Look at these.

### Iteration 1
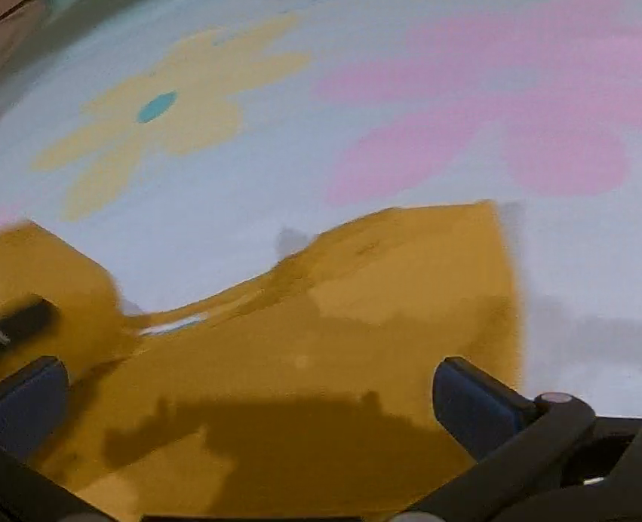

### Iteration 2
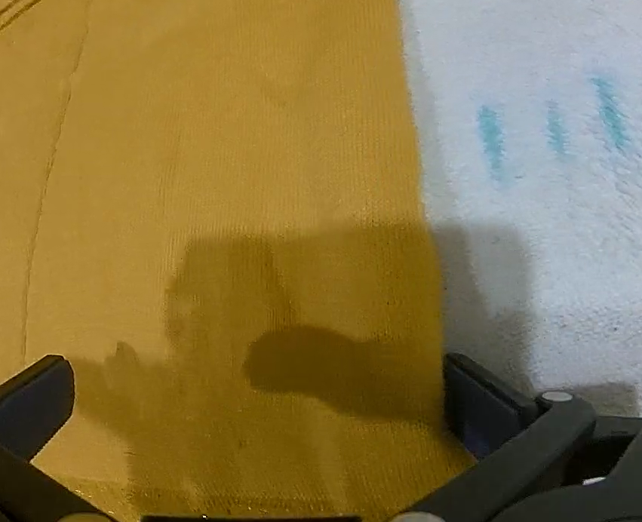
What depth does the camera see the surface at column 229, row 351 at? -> approx. 17.5 centimeters
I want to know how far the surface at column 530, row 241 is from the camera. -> approx. 14.1 centimeters
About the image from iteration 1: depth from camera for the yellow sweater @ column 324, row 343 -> approx. 29.0 centimeters
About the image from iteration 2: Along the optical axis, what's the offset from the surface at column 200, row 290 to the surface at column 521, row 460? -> approx. -11.2 centimeters
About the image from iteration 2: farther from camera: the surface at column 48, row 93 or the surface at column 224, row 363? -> the surface at column 48, row 93
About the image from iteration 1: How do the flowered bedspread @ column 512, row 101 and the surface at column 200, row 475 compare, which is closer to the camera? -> the surface at column 200, row 475
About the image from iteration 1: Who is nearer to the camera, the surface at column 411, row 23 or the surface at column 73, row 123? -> the surface at column 411, row 23
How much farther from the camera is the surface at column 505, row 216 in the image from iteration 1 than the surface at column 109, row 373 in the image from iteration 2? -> 10.6 centimeters
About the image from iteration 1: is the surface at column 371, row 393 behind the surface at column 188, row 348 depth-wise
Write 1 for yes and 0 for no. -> 0
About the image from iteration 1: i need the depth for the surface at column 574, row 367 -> approx. 23.8 centimeters
